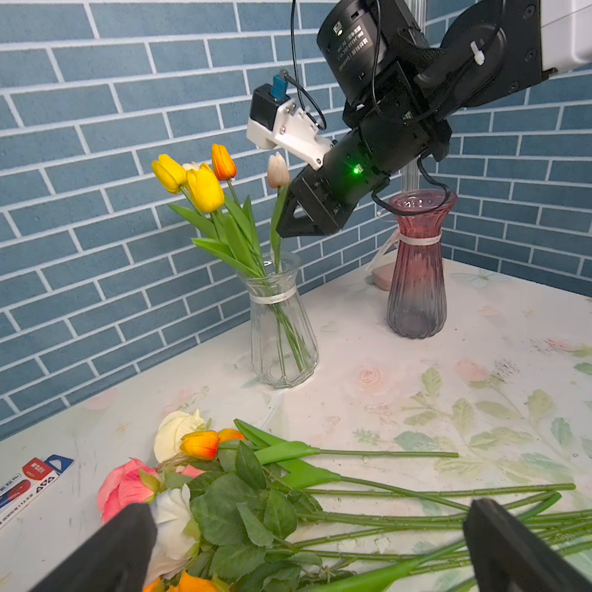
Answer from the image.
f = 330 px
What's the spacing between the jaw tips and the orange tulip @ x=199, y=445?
approx 12.7 in
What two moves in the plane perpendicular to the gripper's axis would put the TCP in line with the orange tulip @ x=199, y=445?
4.9 in left, then 8.1 in down
